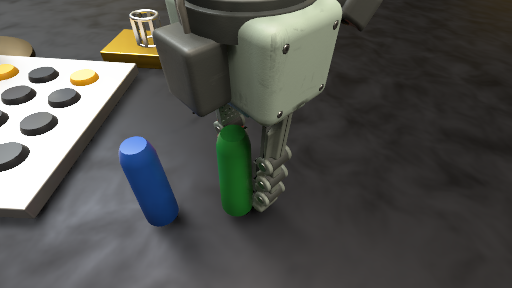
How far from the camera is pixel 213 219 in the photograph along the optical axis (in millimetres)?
241

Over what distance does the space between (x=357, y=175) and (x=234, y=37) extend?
0.240 m

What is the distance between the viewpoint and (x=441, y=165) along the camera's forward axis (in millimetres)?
306

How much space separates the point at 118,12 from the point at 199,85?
2.177 ft

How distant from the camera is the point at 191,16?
104mm

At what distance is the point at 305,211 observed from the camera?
25.2 centimetres

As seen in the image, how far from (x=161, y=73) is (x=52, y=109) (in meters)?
0.165

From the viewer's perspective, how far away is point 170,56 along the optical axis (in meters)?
0.110

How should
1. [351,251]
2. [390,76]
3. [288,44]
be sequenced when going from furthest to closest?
1. [390,76]
2. [351,251]
3. [288,44]

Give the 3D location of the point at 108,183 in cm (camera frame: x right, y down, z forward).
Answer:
(-15.8, 4.2, 26.4)

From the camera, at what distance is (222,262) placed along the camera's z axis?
0.701 ft

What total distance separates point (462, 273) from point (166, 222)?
0.885 ft

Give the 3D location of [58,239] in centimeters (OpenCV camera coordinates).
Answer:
(-17.7, 8.5, 22.0)

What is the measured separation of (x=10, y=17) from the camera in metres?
0.557

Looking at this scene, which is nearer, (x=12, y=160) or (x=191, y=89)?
(x=191, y=89)

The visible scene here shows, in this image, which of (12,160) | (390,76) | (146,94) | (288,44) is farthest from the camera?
(390,76)

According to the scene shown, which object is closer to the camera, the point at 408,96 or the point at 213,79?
the point at 213,79

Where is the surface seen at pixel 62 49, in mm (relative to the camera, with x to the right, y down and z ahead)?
(-365, -178, 465)

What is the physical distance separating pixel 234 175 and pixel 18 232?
209 millimetres

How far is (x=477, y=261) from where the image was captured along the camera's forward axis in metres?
0.225

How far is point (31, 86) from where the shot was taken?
1.143ft

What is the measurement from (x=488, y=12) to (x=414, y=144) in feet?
2.582

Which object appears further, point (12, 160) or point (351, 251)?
point (12, 160)
